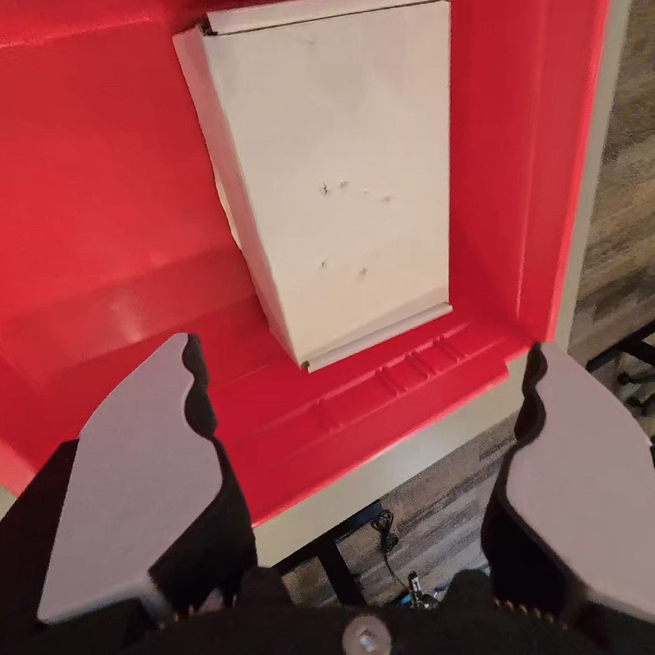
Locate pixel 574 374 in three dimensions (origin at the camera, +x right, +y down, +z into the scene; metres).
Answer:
(0.064, 0.012, 0.097)

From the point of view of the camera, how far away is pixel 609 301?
1737mm

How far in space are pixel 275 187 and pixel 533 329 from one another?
17.7cm

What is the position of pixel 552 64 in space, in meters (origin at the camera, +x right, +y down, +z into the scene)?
(0.099, -0.112, 0.178)

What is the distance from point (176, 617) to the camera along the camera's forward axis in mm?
62

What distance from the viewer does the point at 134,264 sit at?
0.224 metres

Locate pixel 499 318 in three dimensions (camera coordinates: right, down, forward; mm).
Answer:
(120, -4, 269)

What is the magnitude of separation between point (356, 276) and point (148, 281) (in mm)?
111

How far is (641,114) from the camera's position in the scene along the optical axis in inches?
51.34

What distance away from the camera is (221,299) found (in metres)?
0.251

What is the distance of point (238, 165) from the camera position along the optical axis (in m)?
0.175

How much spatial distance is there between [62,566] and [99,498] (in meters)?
0.012

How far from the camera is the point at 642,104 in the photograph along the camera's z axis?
1287mm

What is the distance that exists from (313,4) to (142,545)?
181 mm

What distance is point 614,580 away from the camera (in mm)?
53

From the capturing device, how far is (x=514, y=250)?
234 millimetres

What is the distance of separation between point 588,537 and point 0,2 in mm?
202
